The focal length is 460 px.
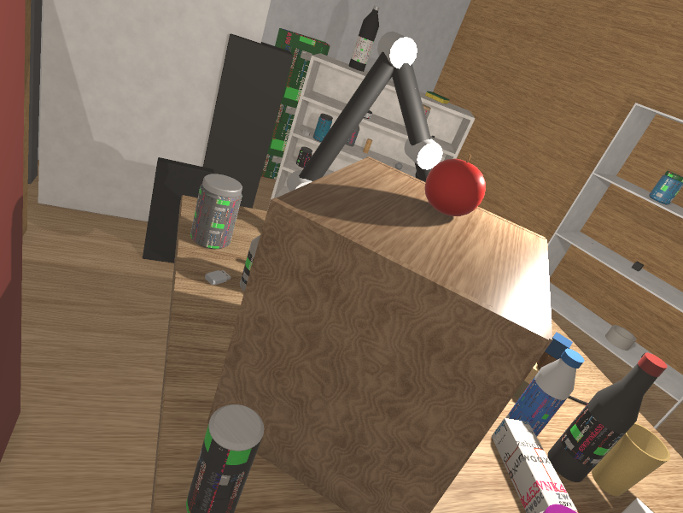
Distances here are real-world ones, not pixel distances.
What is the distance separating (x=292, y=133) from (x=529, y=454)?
7.049 ft

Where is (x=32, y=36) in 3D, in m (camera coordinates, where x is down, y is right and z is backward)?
(-0.973, -1.366, -2.047)

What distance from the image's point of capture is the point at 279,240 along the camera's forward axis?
18.04 inches

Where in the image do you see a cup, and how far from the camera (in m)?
(630, 460), 0.686 m

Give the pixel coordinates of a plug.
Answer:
[217, 277]

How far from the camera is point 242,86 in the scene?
216.2cm

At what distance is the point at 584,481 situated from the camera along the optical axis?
2.383ft

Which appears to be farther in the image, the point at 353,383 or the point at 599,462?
the point at 599,462

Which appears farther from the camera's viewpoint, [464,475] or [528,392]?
[528,392]

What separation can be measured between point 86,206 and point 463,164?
227.2 centimetres

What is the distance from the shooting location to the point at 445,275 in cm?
43.1

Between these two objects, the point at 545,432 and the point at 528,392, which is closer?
the point at 528,392

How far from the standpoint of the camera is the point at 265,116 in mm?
2261

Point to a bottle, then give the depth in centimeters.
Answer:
(604,421), 66.8 centimeters

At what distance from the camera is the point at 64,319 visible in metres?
1.694

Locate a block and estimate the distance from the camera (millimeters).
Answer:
[558,345], 800 millimeters

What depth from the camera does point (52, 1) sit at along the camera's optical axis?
6.061ft

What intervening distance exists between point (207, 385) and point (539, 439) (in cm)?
55.2

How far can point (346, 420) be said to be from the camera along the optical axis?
503mm

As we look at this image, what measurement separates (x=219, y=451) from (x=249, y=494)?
0.459 ft

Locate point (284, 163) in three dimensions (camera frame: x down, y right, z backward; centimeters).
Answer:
(-52.7, -32.3, -262.9)
